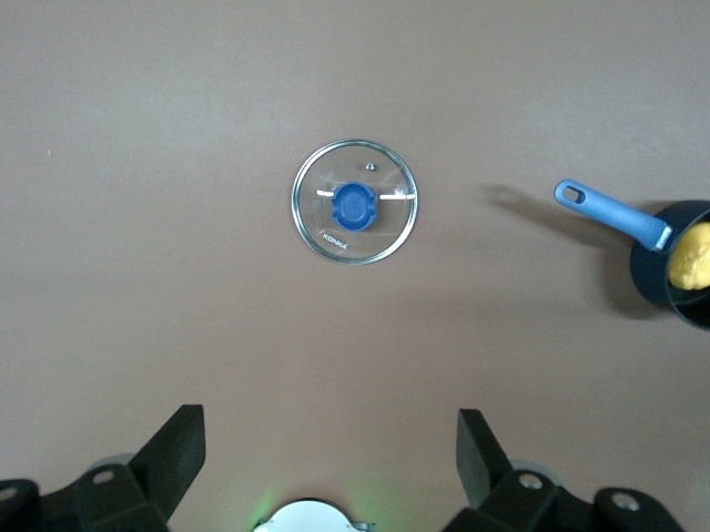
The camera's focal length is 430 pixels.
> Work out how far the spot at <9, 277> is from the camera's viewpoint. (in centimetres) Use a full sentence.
The spot at <9, 277> is at a depth of 62.9 cm.
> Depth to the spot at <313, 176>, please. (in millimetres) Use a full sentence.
In camera coordinates, the spot at <313, 176> has a depth of 593 mm.
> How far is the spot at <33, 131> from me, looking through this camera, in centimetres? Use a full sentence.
Looking through the camera, the spot at <33, 131> is about 58.3 cm away.
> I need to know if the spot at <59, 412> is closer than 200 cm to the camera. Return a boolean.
True
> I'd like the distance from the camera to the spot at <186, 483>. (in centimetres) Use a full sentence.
In camera coordinates, the spot at <186, 483> has a depth of 13.4 cm.
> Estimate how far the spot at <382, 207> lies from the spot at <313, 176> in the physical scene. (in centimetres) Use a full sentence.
The spot at <382, 207> lies at a distance from the spot at <313, 176> of about 10.4 cm.
